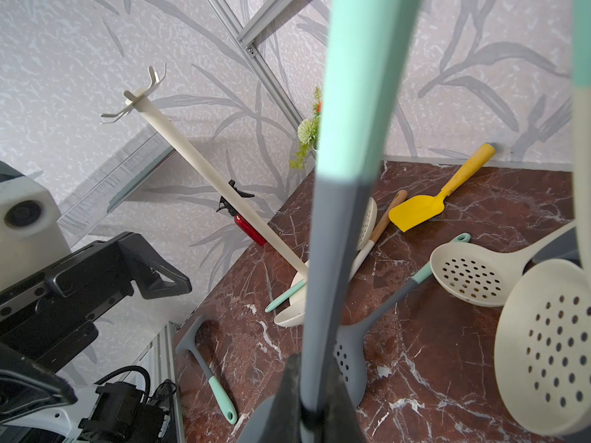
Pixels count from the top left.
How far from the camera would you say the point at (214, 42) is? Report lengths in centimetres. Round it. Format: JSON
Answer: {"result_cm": 70}
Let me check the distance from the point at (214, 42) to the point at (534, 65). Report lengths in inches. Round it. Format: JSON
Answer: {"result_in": 28}
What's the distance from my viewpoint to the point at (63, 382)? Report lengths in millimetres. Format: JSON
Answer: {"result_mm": 160}
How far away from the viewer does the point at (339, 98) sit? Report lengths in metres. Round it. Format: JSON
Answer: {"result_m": 0.03}
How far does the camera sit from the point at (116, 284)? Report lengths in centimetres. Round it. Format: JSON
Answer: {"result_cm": 25}
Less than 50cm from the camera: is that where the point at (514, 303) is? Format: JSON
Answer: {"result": true}
